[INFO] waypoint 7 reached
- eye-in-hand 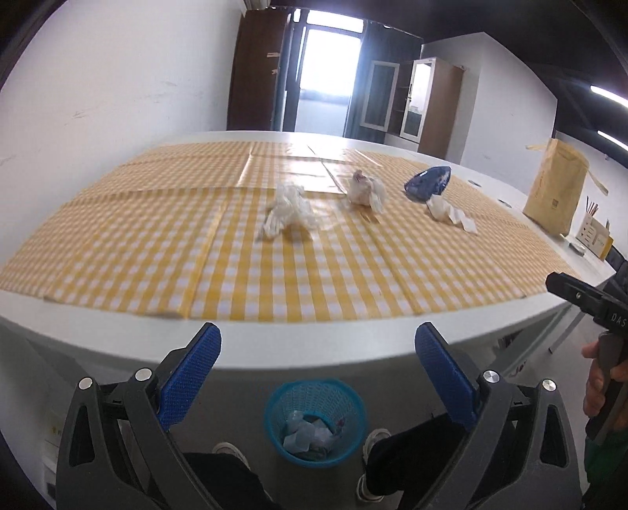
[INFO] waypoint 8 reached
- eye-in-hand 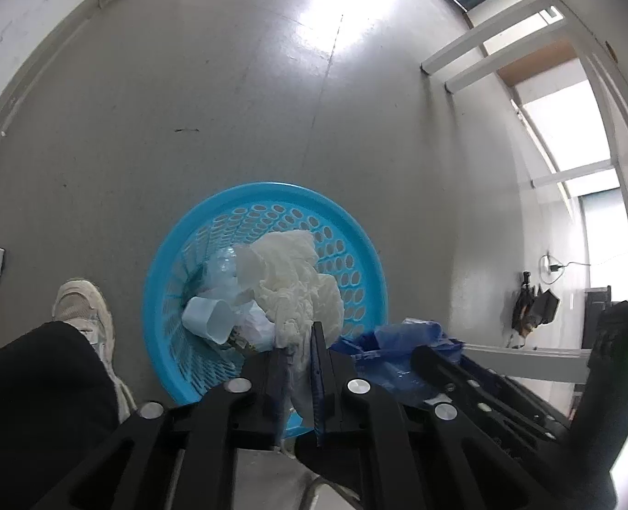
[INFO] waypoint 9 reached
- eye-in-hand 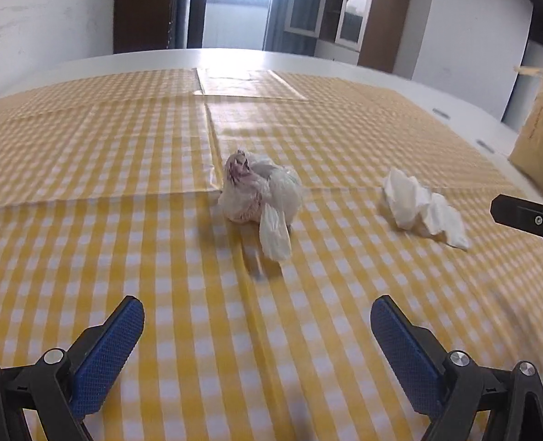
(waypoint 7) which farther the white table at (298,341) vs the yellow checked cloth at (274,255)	the yellow checked cloth
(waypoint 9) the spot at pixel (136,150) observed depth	28.0 cm
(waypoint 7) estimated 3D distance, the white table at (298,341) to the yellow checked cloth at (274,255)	10.1 cm
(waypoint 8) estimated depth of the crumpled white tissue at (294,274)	13.2 cm
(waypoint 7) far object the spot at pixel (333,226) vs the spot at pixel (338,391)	the spot at pixel (338,391)
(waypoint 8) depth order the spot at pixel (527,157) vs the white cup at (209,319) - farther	the spot at pixel (527,157)
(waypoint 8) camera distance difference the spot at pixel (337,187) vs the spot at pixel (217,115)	11.6 cm
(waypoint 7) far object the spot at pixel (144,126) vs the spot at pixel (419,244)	the spot at pixel (144,126)
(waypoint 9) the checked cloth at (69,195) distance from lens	21.1 cm
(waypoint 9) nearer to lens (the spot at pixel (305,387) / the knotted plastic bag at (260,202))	the spot at pixel (305,387)
